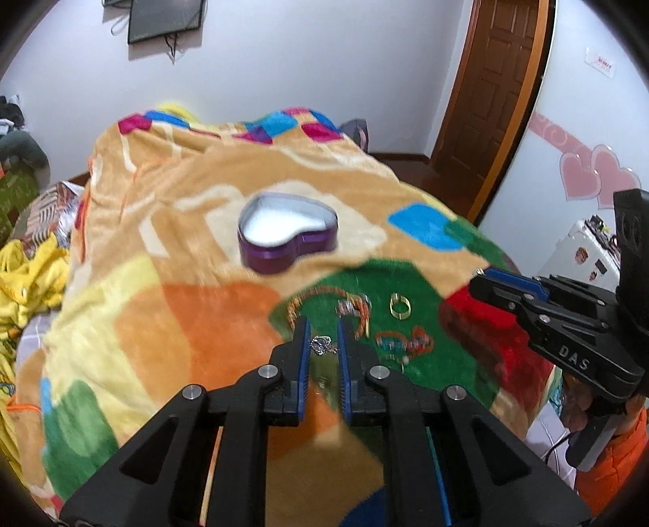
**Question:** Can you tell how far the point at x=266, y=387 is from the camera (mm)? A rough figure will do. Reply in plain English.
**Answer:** Depth: 72 millimeters.

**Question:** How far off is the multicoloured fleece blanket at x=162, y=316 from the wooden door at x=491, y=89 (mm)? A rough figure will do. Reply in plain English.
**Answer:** Around 2164 millimeters.

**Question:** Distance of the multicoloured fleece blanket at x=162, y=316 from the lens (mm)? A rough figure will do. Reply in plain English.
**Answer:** It's roughly 139 millimeters from the lens.

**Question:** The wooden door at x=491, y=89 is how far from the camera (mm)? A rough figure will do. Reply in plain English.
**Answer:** Its depth is about 1207 millimeters.

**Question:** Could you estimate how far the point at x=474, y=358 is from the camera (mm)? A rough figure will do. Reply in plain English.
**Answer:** The point at x=474, y=358 sits about 174 millimeters away.

